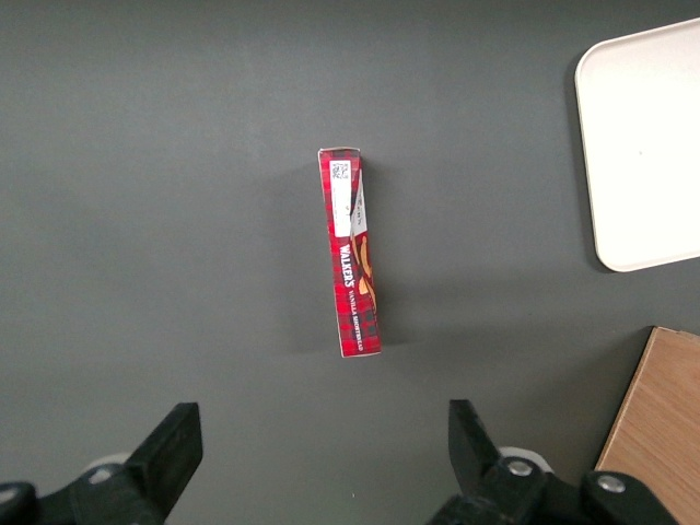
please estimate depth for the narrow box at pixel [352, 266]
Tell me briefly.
17.0 inches.
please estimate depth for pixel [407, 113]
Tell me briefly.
19.5 inches.
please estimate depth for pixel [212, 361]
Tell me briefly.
21.9 inches.
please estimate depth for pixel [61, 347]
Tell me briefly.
21.9 inches.
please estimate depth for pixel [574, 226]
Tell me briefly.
20.3 inches.
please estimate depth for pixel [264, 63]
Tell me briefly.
19.1 inches.
